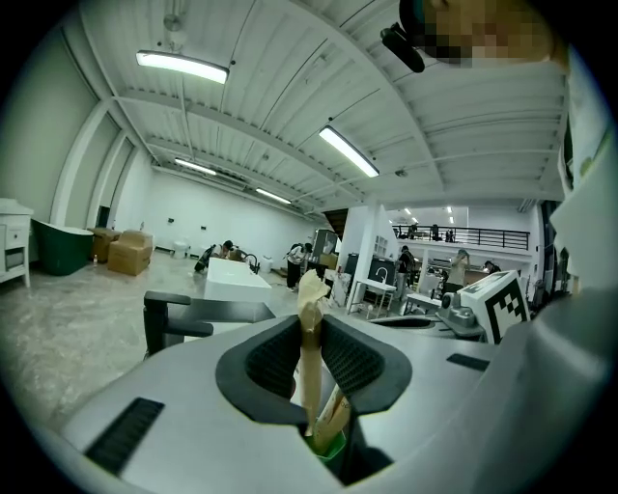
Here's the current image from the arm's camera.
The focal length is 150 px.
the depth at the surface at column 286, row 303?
Its depth is about 306.0 centimetres.
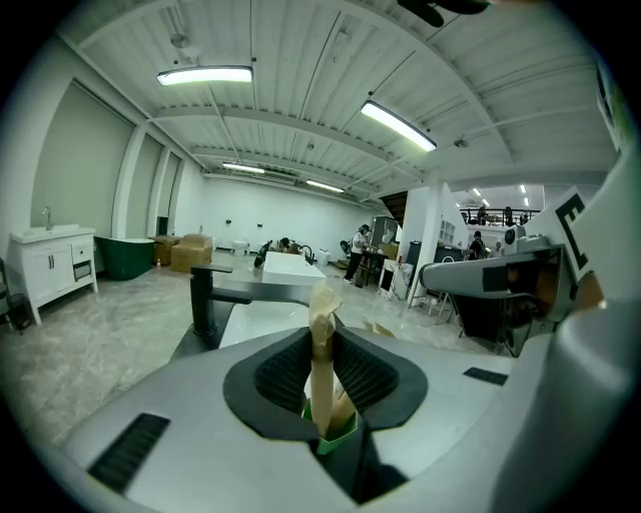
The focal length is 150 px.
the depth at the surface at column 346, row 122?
Its depth is about 208.5 centimetres.
